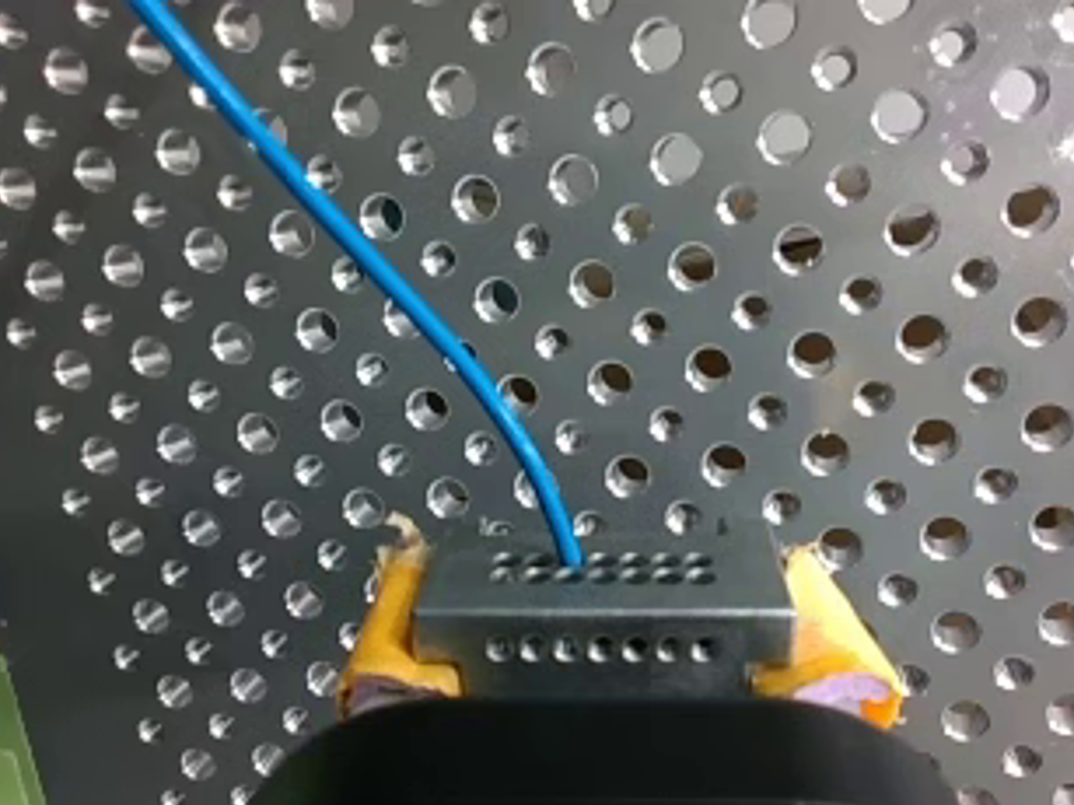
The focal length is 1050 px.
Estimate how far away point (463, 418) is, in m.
0.220
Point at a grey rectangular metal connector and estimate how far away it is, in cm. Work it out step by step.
Position in the image: (655, 621)
Edge pixels: (418, 609), (792, 609)
Apparent size = 792 - 418 = 374 px
Real size: about 4.0 cm
Depth = focal length * real size / apparent size = 1050 * 4.0 / 374 = 11.2 cm
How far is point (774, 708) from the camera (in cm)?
8.5
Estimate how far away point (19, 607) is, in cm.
25.8
